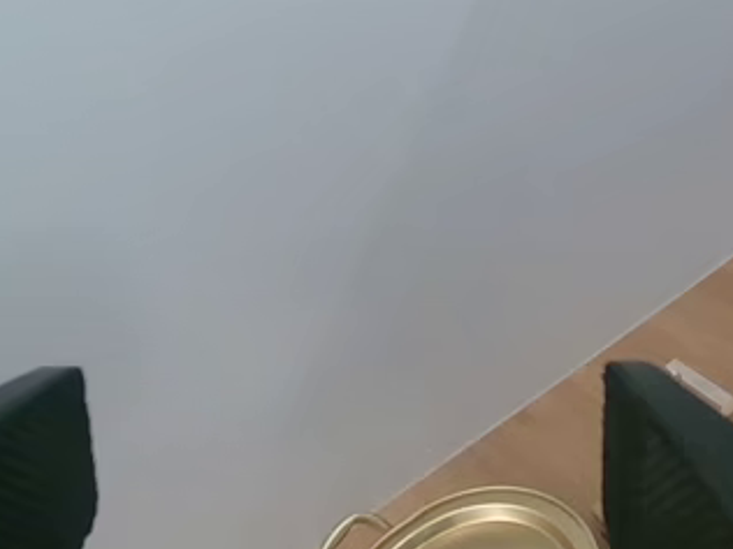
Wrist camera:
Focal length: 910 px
Of the surface at <511, 388> and the surface at <265, 202>, the one with the larger depth is the surface at <511, 388>.
The surface at <316, 232> appears at a camera distance of 62 cm.
The surface at <93, 202> is at a depth of 56 cm.
The depth of the surface at <31, 66> is 52 cm.
The surface at <12, 332> appears at a camera distance of 58 cm.
In camera coordinates, the surface at <659, 293> has a depth of 74 cm.
